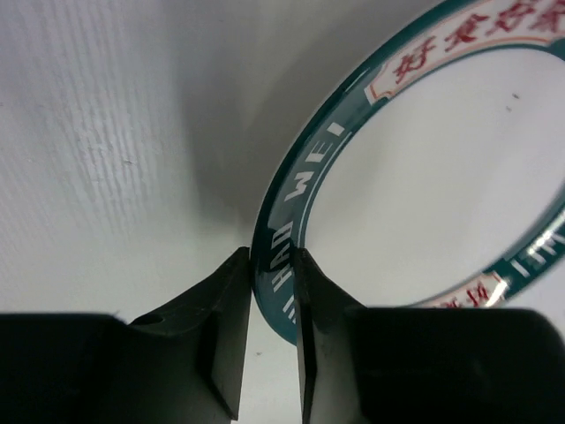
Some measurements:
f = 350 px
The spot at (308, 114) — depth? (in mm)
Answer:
125 mm
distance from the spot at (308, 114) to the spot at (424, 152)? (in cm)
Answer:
5.7 cm
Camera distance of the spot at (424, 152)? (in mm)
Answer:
147 mm
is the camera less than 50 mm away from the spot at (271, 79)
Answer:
no
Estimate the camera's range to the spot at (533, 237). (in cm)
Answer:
20.1 cm
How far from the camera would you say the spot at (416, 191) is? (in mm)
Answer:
159 mm
